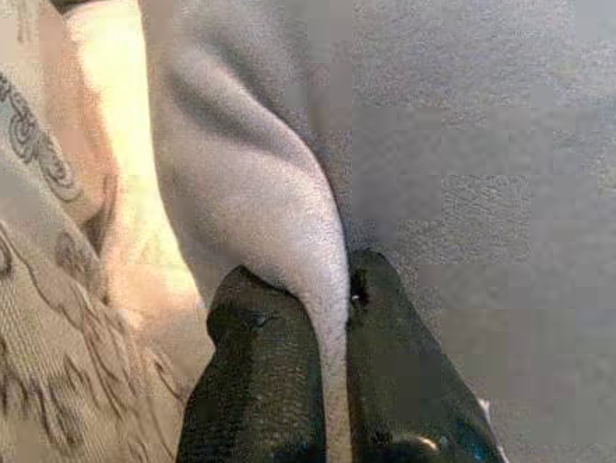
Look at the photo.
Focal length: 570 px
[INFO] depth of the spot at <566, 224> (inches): 4
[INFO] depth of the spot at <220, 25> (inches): 4
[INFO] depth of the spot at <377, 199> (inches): 4
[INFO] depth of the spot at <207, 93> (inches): 4
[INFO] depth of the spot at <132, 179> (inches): 25
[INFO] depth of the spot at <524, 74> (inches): 4
